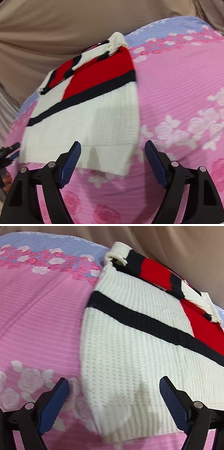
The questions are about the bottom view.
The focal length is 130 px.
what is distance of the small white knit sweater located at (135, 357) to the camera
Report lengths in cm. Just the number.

14.4

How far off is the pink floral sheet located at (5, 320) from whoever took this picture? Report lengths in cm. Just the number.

11.6

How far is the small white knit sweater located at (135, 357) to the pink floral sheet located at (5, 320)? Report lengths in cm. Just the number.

15.9

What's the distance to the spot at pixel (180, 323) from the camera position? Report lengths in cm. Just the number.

22.4

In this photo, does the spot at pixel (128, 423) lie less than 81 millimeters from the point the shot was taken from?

No.

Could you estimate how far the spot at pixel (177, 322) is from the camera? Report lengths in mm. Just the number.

222

